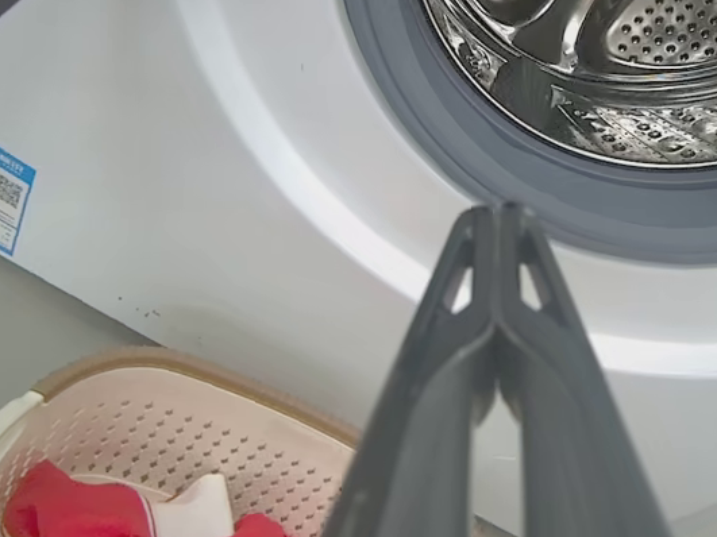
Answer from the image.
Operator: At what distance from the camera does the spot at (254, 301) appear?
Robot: 501 mm
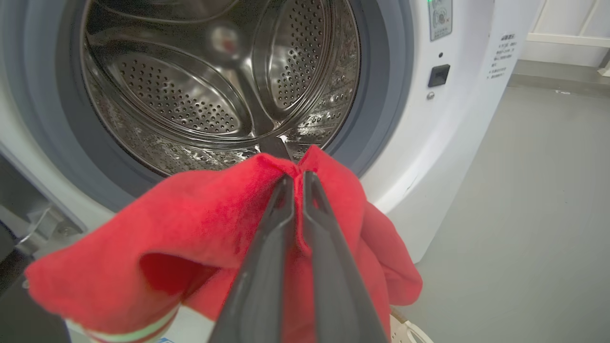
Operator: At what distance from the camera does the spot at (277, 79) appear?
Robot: 602 mm
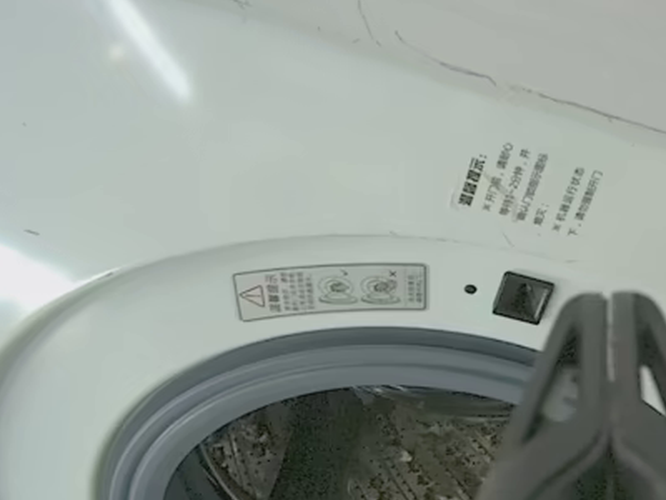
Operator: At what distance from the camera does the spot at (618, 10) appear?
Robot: 363 mm
